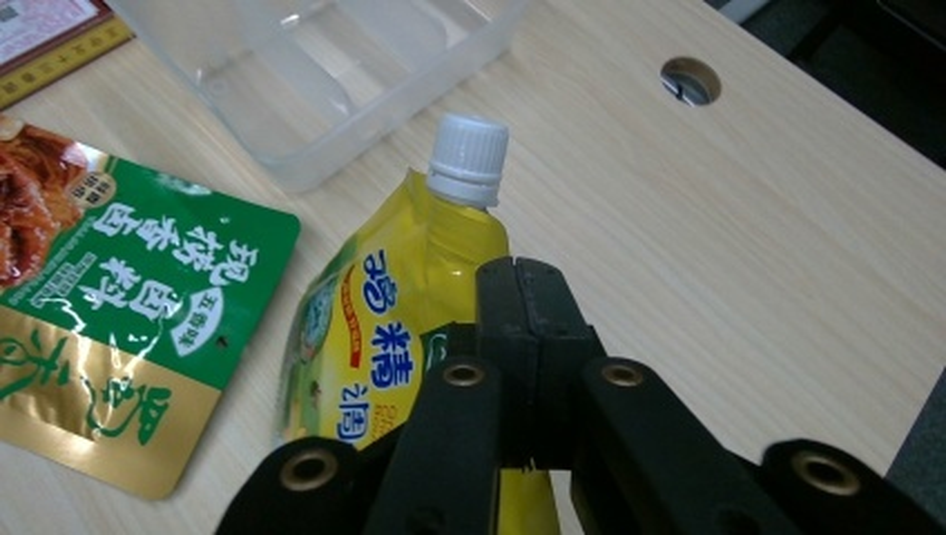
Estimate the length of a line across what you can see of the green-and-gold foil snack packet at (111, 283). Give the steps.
Real size ≈ 16.5 cm
Edge pixels: (51, 457), (151, 171)
Size in the image = sqrt((151 - 51)^2 + (457 - 171)^2) = 303 px
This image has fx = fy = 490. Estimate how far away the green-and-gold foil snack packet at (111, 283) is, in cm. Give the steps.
Distance from the camera = focal length * real size / size in the image = 490 * 16.5 / 303 = 26.7 cm
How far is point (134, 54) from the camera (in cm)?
33.7
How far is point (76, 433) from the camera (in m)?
0.244
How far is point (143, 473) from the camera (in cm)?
23.9
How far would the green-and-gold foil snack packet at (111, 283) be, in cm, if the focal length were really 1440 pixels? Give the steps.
Distance from the camera = focal length * real size / size in the image = 1440 * 16.5 / 303 = 78.4 cm
